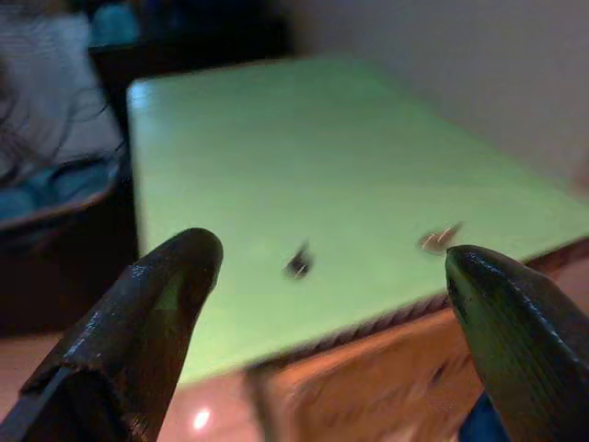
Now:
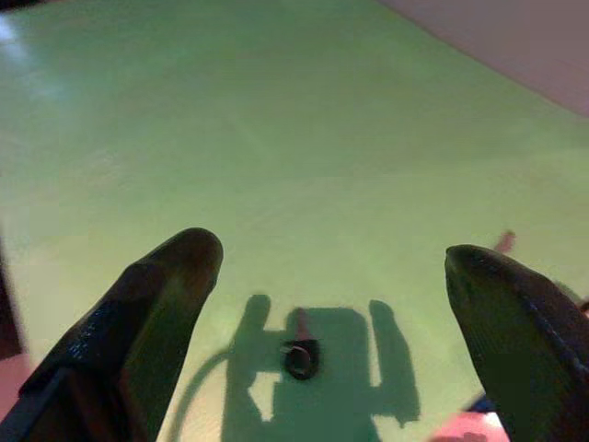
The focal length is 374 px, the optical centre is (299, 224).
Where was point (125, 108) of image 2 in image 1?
[220, 135]
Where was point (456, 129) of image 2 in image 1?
[435, 166]
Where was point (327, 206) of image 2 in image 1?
[336, 198]
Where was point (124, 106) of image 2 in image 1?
[219, 134]
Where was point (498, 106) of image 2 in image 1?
[469, 156]
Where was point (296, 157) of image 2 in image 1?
[323, 171]
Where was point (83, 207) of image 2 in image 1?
[185, 182]
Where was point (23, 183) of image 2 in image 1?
[152, 167]
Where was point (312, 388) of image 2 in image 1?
[304, 285]
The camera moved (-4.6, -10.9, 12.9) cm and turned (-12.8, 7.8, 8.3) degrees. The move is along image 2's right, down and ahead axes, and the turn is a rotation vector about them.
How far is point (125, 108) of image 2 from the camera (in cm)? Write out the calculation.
Same point in image 1: (220, 135)
Lens distortion: small
Corrected for the turn = (220, 135) rotated by (12.8, -7.8, -8.3) degrees = (135, 52)
Disparity in y = 52 - 108 = -56 px
Pixels from centre = 52 - 224 = -172 px
Depth = (focal length × move down - pixels from centre × move ahead) / disparity = (374 × (-10.9) - (-172) × 12.9) / (-56) = (-4076.6 - (-2218.8)) / (-56) = -1857.8 / (-56) = 33.2 cm
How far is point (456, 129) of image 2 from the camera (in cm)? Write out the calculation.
Same point in image 1: (435, 166)
Lens distortion: small
Corrected for the turn = (435, 166) rotated by (12.8, -7.8, -8.3) degrees = (371, 64)
Disparity in x = 371 - 456 = -85 px
Pixels from centre = 371 - 299 = 72 px
Depth = (focal length × move right - pixels from centre × move ahead) / disparity = (374 × (-4.6) - 72 × 12.9) / (-85) = (-1720.4 - 928.8) / (-85) = -2649.2 / (-85) = 31.2 cm
